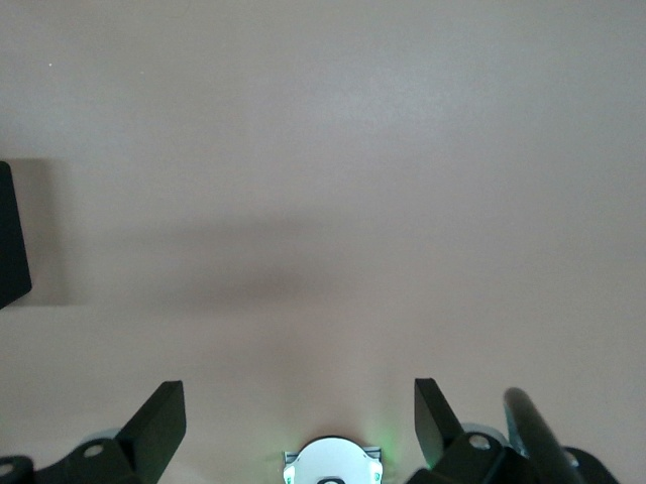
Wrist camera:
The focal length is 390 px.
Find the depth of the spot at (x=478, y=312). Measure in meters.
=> It's roughly 0.675 meters from the lens.
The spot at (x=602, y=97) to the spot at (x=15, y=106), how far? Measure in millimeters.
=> My estimate is 904 millimeters.
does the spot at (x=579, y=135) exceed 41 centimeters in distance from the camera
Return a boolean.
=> true
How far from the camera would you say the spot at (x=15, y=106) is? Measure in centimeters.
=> Estimated at 60.0 centimeters.
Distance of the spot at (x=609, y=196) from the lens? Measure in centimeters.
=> Estimated at 62.7 centimeters.
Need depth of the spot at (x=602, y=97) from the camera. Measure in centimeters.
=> 59.2 centimeters.
